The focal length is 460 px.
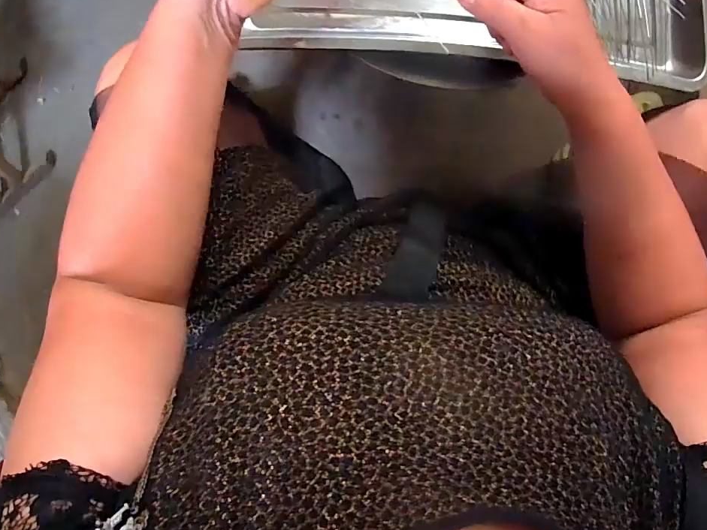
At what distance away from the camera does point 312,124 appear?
78.7cm

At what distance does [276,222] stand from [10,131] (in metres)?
0.867

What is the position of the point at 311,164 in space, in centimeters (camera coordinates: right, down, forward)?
(-4.9, -11.4, 51.5)

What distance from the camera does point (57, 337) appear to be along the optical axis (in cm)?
23.1

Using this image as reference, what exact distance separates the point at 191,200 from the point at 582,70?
10.20 inches

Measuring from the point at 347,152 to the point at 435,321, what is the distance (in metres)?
0.604

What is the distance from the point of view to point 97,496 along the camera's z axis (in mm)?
166

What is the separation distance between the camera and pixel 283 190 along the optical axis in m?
0.395

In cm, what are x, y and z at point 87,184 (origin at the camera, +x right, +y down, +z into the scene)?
(-16.7, -4.5, 25.1)

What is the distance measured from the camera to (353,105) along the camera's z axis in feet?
2.545

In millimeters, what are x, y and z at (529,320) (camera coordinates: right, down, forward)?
(95, 32, 238)

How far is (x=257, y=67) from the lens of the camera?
0.770m

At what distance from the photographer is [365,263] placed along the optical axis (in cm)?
36.4

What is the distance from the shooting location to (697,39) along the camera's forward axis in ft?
1.097

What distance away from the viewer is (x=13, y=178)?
855 mm
